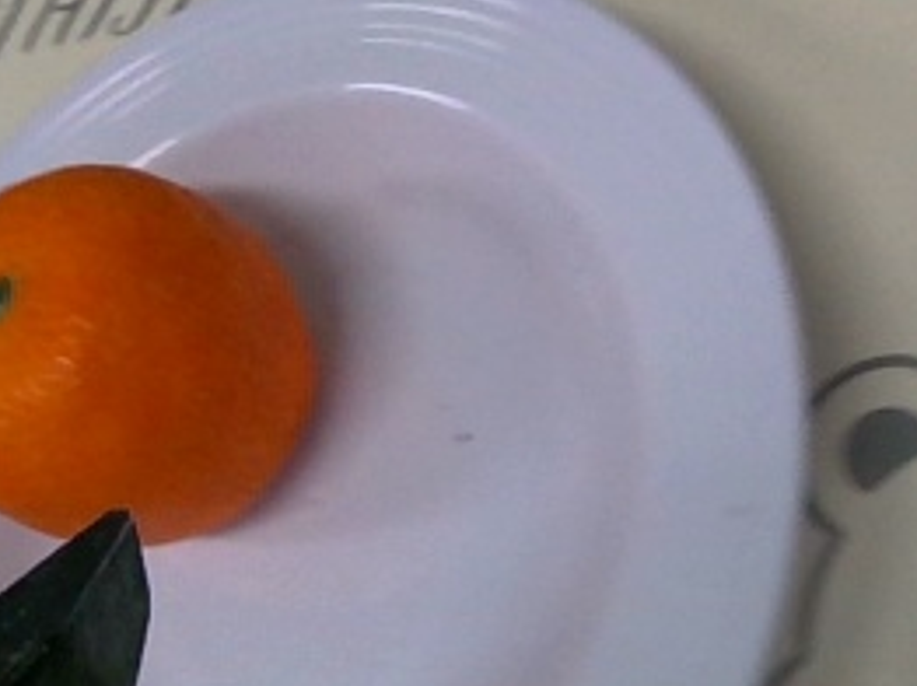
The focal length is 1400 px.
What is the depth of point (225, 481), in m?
0.26
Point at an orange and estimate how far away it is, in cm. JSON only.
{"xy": [103, 341], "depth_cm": 24.3}
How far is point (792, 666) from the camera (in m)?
0.24
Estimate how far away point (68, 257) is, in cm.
24.9
